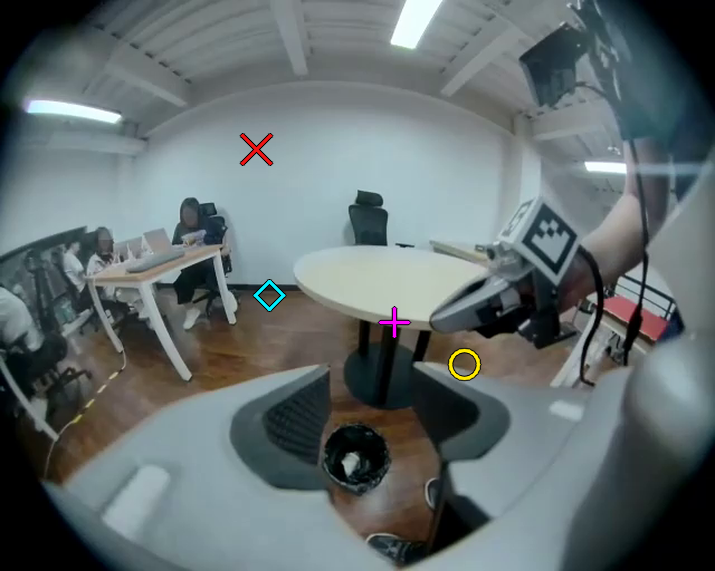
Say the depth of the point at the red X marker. 129.3 centimeters.
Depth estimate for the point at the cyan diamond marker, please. 180.6 centimeters.
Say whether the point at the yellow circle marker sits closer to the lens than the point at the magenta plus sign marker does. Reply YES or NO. NO.
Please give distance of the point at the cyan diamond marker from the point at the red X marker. 161.4 centimeters.
